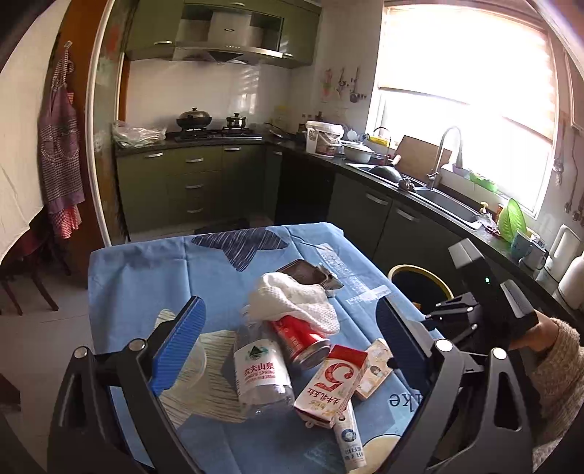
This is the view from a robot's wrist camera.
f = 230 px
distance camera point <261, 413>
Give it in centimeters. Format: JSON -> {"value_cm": 19.7}
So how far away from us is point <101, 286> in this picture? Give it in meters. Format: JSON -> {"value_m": 0.342}
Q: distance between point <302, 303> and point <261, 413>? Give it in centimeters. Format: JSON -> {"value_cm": 16.3}
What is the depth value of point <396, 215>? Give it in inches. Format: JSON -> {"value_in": 37.4}
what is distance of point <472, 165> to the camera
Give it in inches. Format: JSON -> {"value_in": 39.9}
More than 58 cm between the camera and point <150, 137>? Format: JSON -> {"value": true}
